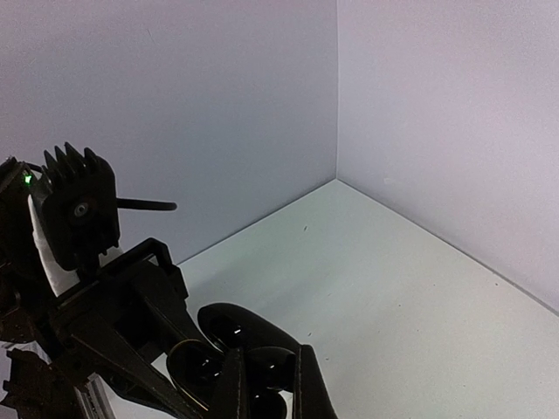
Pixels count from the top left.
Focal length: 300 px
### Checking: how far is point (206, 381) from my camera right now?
Approximately 104 millimeters.

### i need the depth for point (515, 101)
Approximately 360 millimeters.

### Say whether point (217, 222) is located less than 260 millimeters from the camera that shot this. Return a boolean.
False

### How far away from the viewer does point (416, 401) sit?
Approximately 342 millimeters.

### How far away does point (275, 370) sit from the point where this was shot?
Approximately 82 millimeters.

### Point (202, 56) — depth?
Approximately 441 millimeters.

